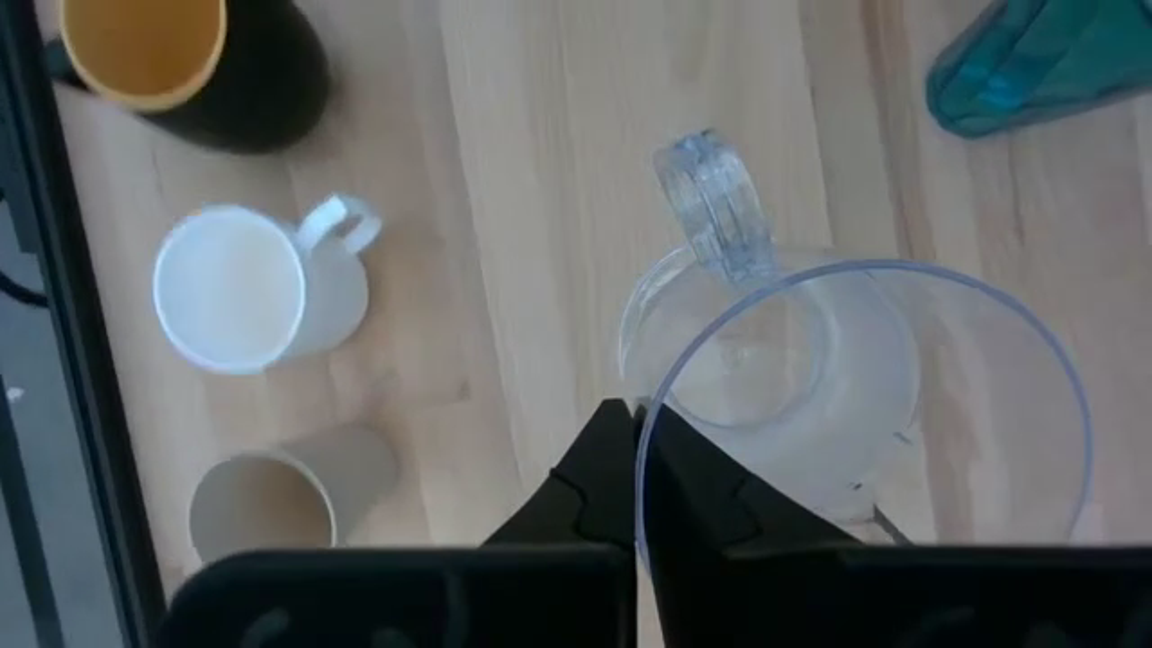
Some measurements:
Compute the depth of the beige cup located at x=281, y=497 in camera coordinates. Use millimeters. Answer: I'd say 334mm.
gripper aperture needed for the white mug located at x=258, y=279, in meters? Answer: Something like 0.077m.
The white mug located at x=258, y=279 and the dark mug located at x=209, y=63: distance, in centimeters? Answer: That's roughly 10.8cm.
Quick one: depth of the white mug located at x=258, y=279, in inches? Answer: Close to 12.1in.
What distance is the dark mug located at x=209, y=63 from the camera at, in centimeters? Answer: Its depth is about 28.3cm.
